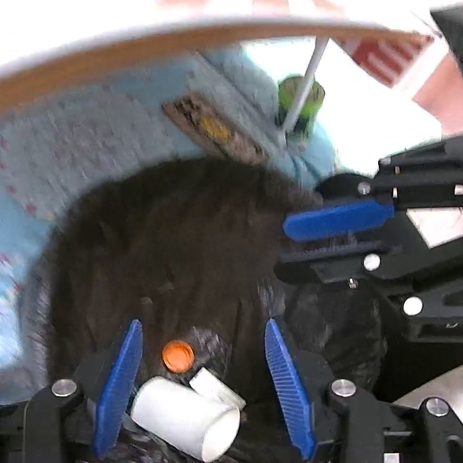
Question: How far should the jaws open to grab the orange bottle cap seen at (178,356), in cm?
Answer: The orange bottle cap seen at (178,356): about 3.4 centimeters.

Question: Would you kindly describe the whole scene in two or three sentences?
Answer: A dark plastic bag lies open in the middle, holding a white cup-like cylinder, a small white piece and a round orange item. Black gripper parts with blue ridged pads reach in from the bottom and the right. Behind the bag there is light blue patterned fabric, a brown wrapper-like item and a green can-like object, with a pale edge curving across the top.

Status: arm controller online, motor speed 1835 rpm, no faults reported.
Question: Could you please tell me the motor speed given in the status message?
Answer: The motor speed is 1835 rpm.

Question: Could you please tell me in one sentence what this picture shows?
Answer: A black gripper with blue pads is held over a dark plastic bag that has a white cylindrical item and a round orange cap-like item inside.

